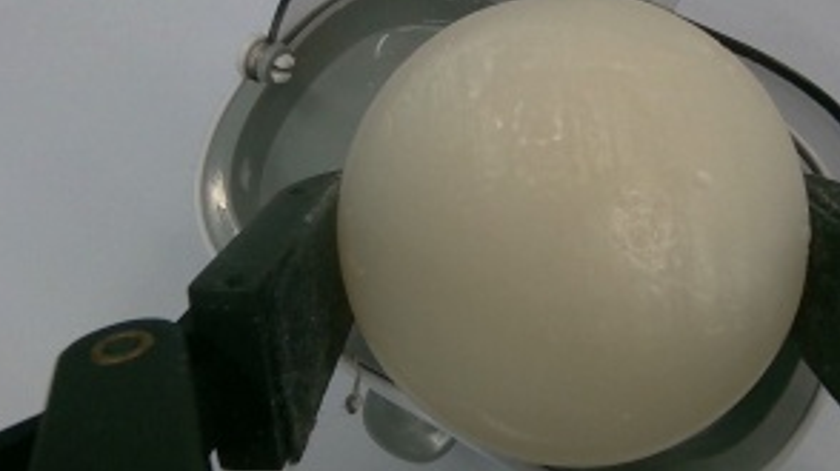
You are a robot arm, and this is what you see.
width across the cream-white ball seen at 572,224: 2.5 inches
Euclidean the small grey oval dish seen at 267,124–the cream-white ball seen at 572,224: 3.4 inches
foreground pick, the cream-white ball seen at 572,224 vs the small grey oval dish seen at 267,124: the cream-white ball
